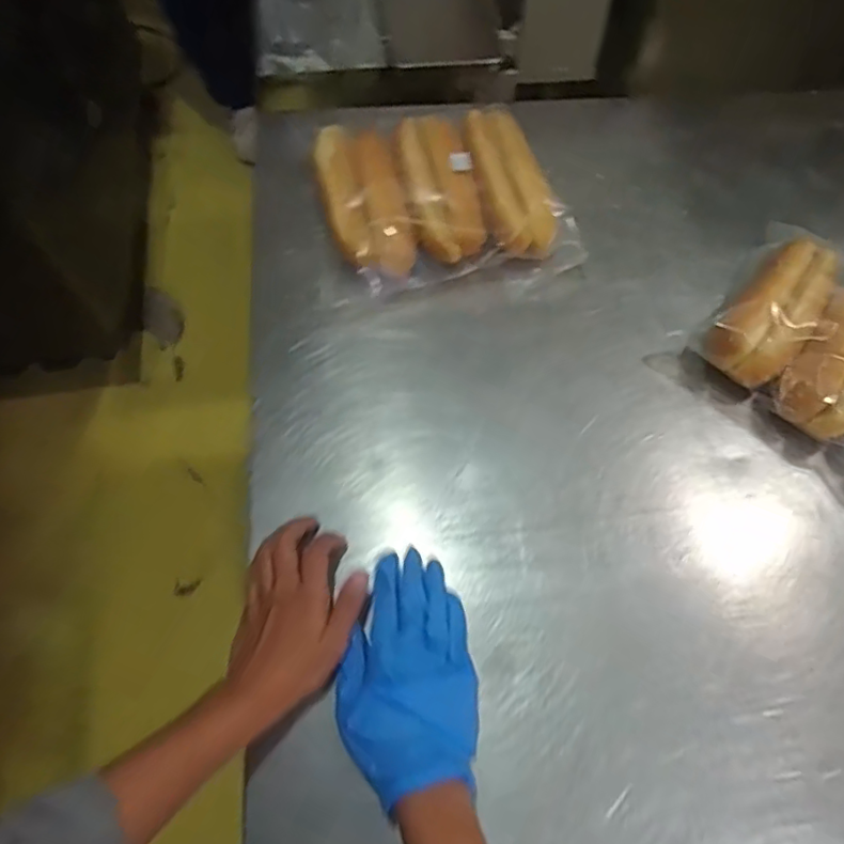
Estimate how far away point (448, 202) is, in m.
0.614
